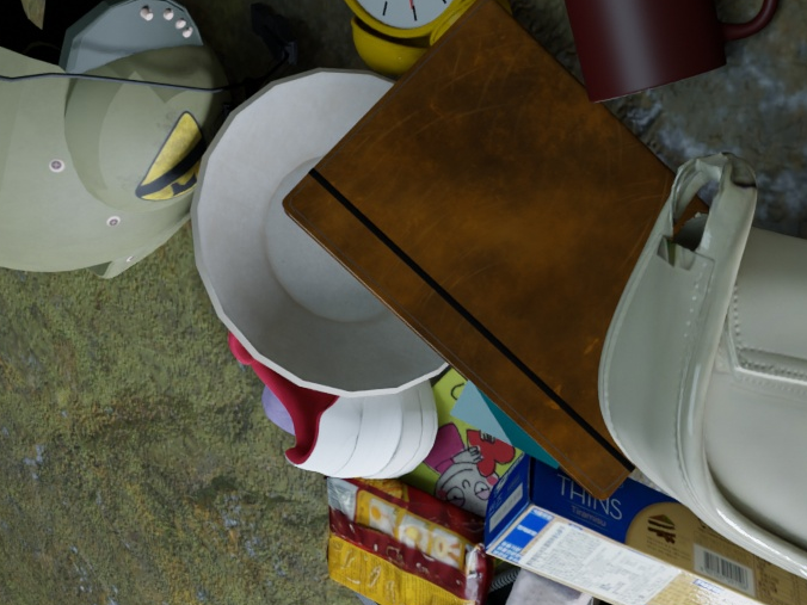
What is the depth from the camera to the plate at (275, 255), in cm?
64.5
